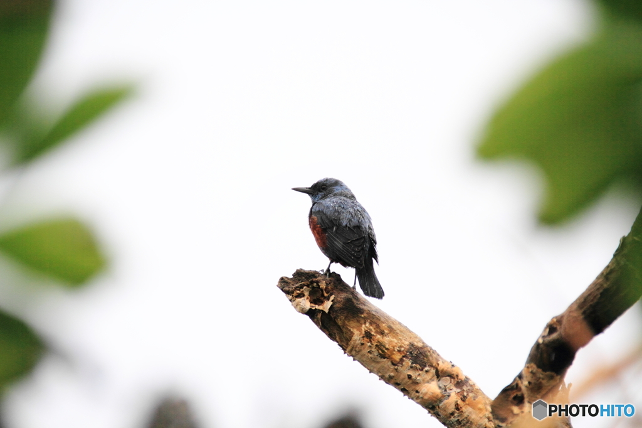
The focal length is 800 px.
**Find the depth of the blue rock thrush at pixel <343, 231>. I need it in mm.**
978

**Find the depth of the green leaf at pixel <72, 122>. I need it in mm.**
547

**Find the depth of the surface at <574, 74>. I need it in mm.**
424

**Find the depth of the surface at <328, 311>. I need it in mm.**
816

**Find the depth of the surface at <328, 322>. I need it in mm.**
819

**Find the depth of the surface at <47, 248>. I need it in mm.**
564

